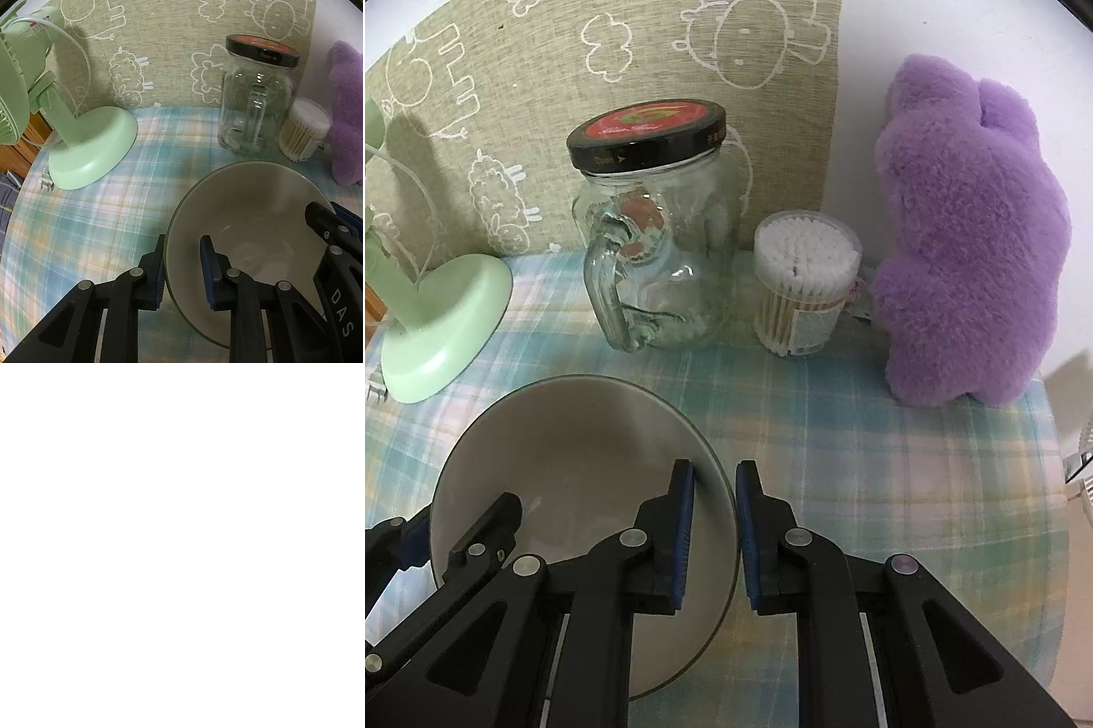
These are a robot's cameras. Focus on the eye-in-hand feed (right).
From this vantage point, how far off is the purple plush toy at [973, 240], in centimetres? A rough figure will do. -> 13 centimetres, roughly.
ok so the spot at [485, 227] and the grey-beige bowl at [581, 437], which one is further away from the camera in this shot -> The spot at [485, 227], I'd say.
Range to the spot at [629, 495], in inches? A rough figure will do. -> Its depth is about 6 inches.
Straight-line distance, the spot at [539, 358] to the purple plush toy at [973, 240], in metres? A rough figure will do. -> Just about 0.28 metres.
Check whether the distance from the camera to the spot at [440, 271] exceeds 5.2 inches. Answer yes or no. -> Yes.
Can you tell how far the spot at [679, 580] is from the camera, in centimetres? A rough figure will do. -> Maybe 7 centimetres.
